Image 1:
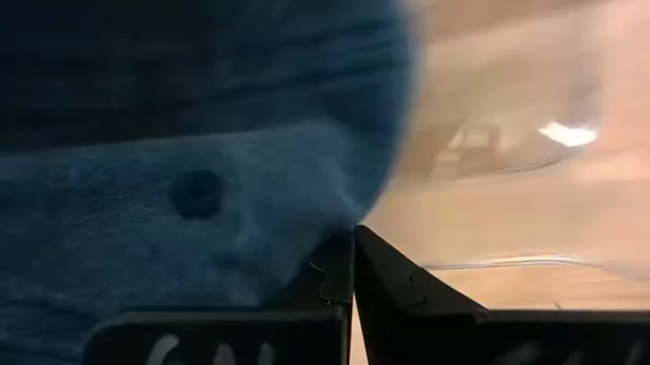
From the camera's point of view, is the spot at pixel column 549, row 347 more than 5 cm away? no
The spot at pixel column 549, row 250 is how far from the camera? roughly 19.1 cm
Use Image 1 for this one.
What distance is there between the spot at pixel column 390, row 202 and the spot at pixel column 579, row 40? roughly 13.0 cm
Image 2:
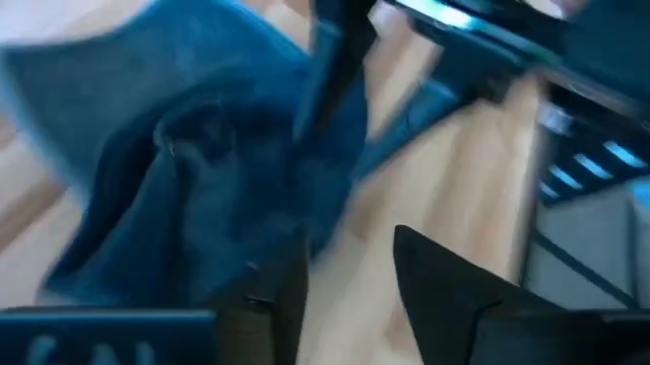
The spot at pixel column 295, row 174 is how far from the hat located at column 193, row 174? roughly 6.8 cm
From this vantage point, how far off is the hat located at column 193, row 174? roughly 20.7 cm
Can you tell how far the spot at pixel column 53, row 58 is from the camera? roughly 20.4 cm
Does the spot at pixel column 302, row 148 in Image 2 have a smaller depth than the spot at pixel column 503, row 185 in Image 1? no
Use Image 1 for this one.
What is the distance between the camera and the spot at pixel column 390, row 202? roughly 20.5 cm
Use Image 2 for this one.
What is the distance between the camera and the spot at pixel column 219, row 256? roughly 20.1 cm
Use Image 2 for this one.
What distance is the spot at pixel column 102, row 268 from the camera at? roughly 17.3 cm
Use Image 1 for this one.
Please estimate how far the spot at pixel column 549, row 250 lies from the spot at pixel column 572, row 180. roughly 4.2 cm
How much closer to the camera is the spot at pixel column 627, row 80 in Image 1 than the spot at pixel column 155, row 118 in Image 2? 4.3 cm
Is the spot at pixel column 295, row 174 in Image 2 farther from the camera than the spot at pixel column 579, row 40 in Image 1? yes
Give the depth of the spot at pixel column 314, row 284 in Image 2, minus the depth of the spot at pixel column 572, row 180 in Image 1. 4.3 cm
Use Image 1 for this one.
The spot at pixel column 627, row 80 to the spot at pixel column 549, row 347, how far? roughly 19.4 cm
